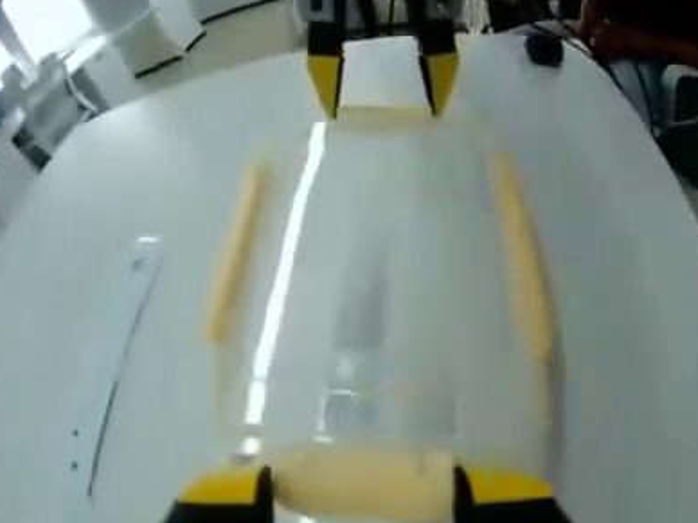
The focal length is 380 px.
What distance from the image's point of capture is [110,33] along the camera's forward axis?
298.6 cm

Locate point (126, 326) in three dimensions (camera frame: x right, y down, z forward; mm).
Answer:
(-229, 62, 338)

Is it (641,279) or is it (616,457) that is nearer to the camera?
(616,457)

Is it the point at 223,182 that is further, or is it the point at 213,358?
the point at 223,182

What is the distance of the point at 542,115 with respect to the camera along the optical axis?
1.270 feet

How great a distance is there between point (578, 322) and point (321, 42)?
26.2 centimetres

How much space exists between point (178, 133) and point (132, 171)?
0.316 ft

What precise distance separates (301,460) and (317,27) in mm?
227

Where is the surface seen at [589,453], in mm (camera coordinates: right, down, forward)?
(158, 123, 188)

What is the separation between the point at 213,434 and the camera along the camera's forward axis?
25.5 centimetres

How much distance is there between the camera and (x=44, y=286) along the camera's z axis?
425 mm

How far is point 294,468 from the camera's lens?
108 millimetres

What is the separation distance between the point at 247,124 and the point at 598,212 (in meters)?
0.45

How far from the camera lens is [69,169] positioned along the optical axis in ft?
2.10

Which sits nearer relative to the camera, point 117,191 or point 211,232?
point 211,232

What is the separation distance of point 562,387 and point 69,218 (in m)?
0.70

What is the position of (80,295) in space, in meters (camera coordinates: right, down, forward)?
(-0.336, 0.035, 0.386)

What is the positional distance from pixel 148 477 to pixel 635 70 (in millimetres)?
1281

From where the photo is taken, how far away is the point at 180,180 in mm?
459

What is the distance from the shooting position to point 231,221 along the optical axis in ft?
1.26

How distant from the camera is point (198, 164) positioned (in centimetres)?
47.0

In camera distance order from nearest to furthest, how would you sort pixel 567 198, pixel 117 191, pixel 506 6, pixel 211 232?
pixel 567 198 → pixel 211 232 → pixel 117 191 → pixel 506 6

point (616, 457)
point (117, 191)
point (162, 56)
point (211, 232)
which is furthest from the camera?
point (162, 56)
